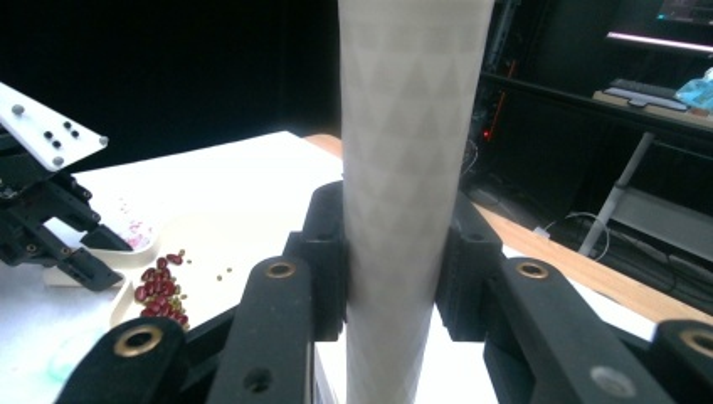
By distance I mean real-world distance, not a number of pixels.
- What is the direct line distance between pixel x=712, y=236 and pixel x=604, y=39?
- 83.3 centimeters
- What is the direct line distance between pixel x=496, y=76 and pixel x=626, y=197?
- 78.6 centimeters
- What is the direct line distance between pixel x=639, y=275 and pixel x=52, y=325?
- 193.2 centimeters
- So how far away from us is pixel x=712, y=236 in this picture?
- 126.8 centimeters
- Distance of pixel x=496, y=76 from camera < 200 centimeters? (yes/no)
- yes
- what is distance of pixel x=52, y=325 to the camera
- 27.4 centimeters
